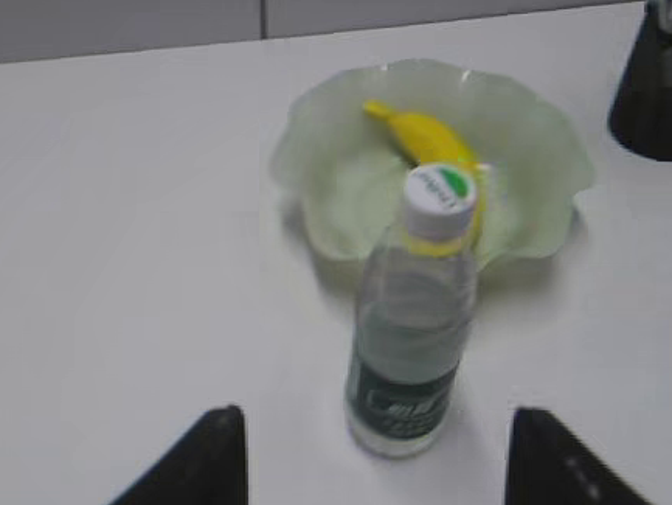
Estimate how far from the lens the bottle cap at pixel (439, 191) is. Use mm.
It's 307 mm away.
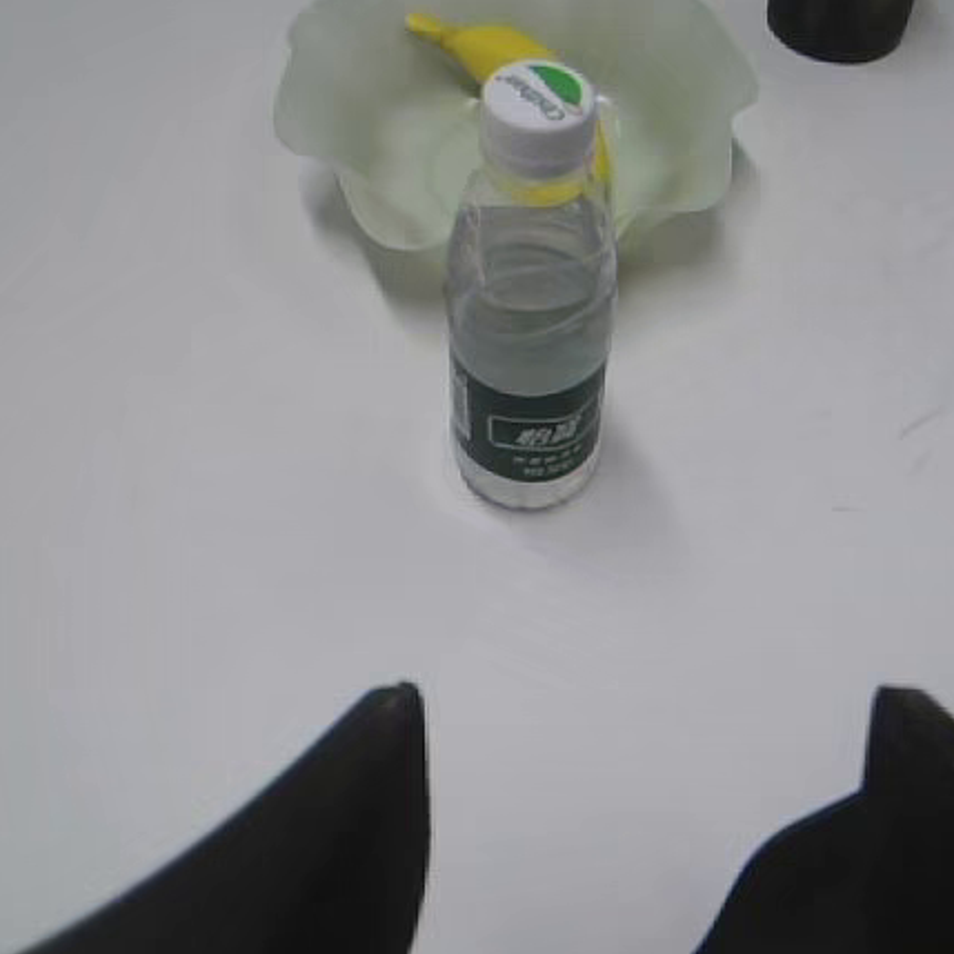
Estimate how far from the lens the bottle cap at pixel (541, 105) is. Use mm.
It's 293 mm away.
